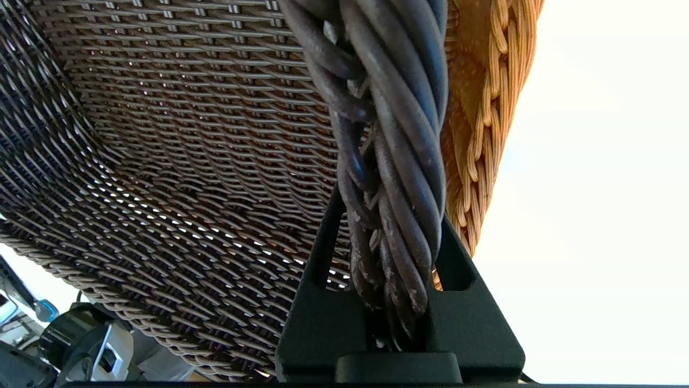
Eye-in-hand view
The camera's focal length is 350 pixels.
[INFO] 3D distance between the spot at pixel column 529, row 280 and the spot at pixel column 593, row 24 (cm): 19.7
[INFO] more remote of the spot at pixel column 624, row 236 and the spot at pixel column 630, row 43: spot at pixel column 624, row 236
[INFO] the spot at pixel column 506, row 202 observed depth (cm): 27.0
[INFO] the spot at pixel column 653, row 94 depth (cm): 19.8
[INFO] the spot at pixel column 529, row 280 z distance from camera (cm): 29.5
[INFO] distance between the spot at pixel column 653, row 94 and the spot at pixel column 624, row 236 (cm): 10.0
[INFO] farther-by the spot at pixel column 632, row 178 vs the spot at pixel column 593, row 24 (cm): 3.0
